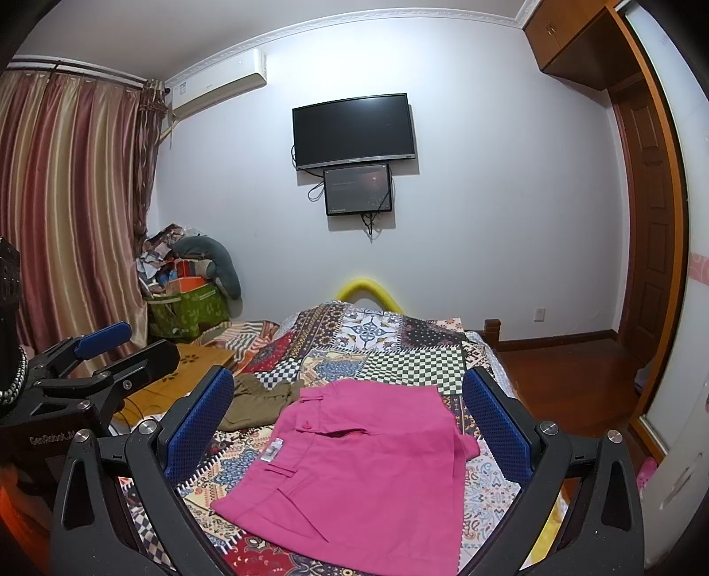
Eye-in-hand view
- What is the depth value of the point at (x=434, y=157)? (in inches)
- 57.1 inches
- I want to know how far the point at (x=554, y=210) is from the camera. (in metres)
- 1.361 metres
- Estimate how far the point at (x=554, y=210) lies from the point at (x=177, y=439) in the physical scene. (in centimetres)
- 201.7 centimetres
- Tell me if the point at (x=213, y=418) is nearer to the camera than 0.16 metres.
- yes
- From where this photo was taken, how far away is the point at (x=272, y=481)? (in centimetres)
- 30.8 centimetres
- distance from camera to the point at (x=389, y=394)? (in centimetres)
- 56.3 centimetres
